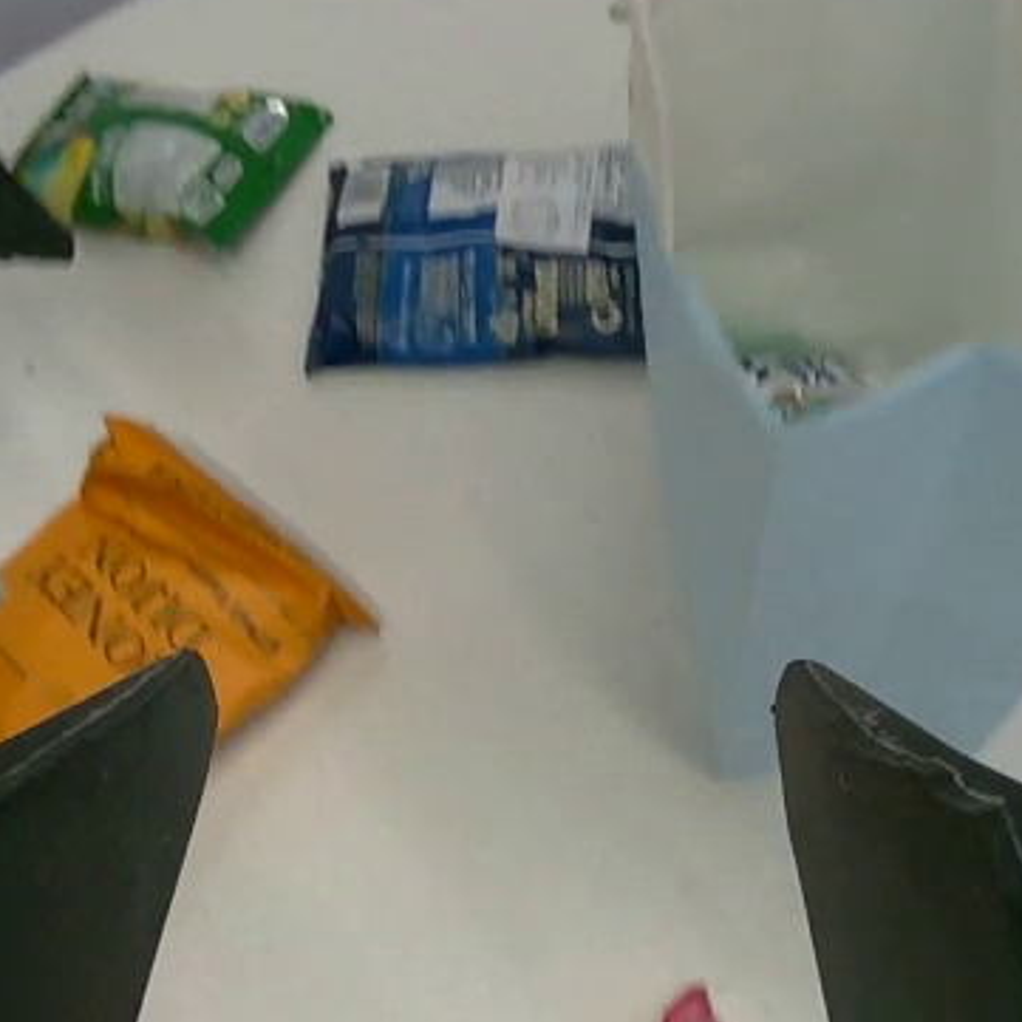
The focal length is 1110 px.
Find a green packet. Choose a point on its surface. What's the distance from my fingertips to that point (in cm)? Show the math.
Where the fingertips would meet: pixel (491, 686), depth ≈ 14.9 cm
Green packet: pixel (171, 157), depth ≈ 64.6 cm
Forward = object depth − fingertip depth = 64.6 − 14.9 = 49.7 cm
Right of the fingertips ≈ -20.9 cm
Down from the fingertips ≈ -25.4 cm
Straight-line distance = √(forward² + right² + down²) = √(49.7² + (-20.9)² + (-25.4)²) = 59.6 cm
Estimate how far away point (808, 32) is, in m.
0.378
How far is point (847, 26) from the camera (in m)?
0.376
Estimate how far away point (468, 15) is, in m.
0.739
